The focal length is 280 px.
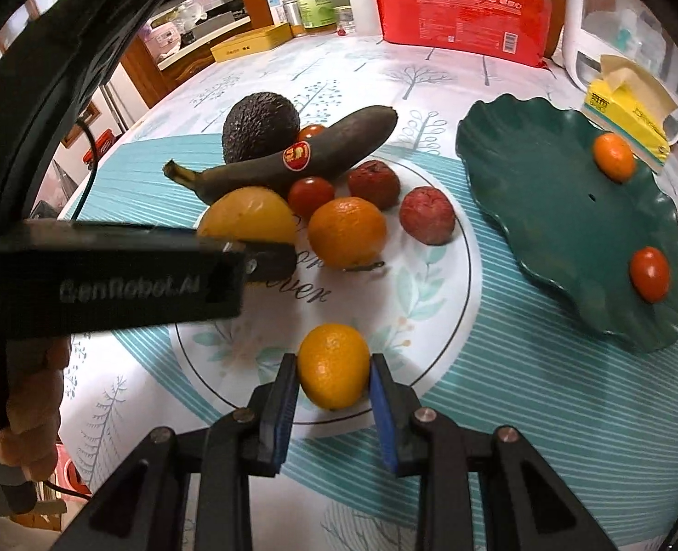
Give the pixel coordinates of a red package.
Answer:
(464, 11)

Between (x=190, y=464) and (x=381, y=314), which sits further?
(x=381, y=314)

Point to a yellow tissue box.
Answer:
(626,105)

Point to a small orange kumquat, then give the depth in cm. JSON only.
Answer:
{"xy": [334, 364], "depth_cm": 10.3}

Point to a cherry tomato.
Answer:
(649, 273)

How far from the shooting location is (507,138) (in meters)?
0.177

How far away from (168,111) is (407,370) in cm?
54.5

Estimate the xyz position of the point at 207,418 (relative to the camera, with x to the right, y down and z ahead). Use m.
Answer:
(-0.072, 0.078, 0.126)

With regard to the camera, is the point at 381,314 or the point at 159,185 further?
the point at 159,185

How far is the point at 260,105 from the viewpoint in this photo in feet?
0.560

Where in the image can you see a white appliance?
[608,27]

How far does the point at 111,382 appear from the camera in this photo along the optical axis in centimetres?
14.4

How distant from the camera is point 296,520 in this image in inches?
3.75

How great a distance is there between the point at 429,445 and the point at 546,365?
96 millimetres

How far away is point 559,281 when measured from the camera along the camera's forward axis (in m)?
0.103

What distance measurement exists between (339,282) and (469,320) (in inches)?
2.82

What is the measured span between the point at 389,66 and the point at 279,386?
0.387 m

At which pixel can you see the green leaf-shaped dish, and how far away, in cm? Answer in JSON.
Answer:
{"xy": [561, 211], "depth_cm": 14.4}

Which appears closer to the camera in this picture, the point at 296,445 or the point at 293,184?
the point at 296,445

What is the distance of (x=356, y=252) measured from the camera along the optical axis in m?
0.131

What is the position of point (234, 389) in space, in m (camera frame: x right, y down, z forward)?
(-0.055, 0.060, 0.133)

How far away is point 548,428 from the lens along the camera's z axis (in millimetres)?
95

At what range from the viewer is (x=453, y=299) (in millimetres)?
137
